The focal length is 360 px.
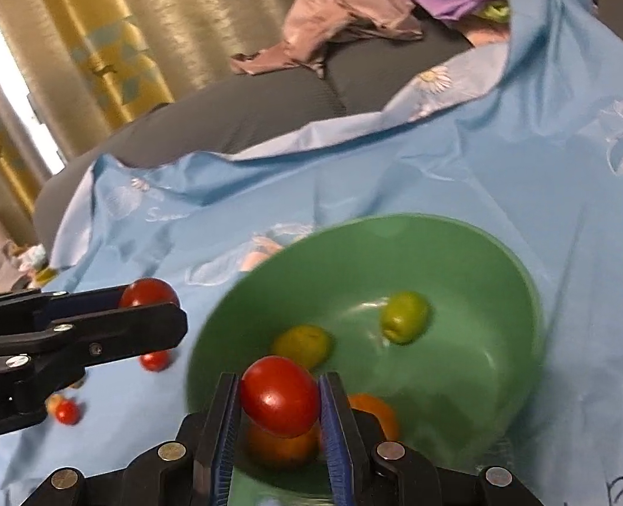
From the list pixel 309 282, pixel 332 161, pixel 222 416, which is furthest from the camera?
pixel 332 161

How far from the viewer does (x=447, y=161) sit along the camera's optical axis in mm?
454

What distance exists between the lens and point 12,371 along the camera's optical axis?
0.063m

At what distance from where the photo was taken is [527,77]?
0.462 metres

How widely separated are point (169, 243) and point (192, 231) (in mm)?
43

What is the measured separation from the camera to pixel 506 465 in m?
0.156

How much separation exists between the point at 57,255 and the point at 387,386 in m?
0.790

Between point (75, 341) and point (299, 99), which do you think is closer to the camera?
point (75, 341)

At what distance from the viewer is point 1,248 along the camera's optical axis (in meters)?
0.704

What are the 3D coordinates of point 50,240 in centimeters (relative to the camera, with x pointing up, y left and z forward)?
(4.6, 62.8, 71.4)

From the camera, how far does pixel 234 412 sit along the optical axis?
9.6cm

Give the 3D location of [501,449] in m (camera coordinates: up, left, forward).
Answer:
(-0.109, -0.113, 0.166)

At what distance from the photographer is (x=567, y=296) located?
23.5 centimetres

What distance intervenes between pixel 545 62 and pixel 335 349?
56.1 centimetres

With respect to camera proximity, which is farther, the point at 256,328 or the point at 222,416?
the point at 256,328

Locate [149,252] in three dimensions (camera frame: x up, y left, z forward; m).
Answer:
(0.004, 0.247, 0.515)

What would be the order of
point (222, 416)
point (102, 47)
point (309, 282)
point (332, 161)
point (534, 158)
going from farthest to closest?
point (102, 47), point (332, 161), point (534, 158), point (309, 282), point (222, 416)

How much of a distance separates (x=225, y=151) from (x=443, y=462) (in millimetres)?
598

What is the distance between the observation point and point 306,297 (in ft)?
0.930

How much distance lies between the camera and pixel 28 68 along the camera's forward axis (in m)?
0.795

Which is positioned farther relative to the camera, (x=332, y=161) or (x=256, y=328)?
(x=332, y=161)

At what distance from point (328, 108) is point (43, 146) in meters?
1.021

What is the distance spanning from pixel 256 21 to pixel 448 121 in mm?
739
